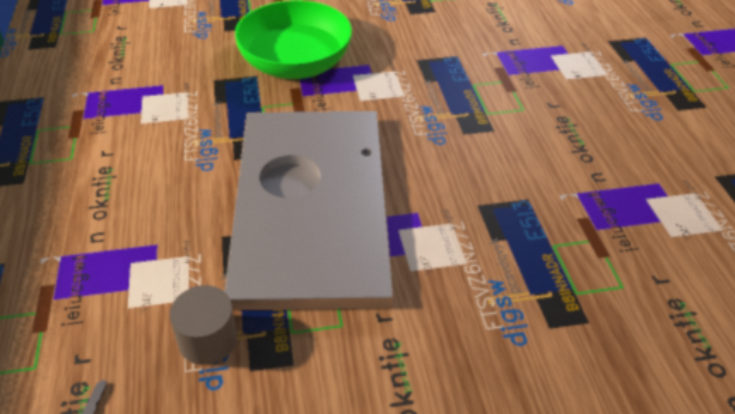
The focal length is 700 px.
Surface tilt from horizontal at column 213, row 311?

Roughly 0 deg

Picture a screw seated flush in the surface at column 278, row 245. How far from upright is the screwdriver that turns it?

Roughly 0 deg

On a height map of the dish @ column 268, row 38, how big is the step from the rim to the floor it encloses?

Roughly 2.2 centimeters

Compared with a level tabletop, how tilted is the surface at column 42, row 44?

Roughly 0 deg

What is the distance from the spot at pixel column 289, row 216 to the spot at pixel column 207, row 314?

Roughly 10.8 centimeters

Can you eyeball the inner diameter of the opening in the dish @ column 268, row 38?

Roughly 10.6 centimeters

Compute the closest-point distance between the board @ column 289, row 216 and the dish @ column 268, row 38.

Roughly 5.1 centimeters

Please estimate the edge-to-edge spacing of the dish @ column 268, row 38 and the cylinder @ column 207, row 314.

Roughly 24.6 centimeters

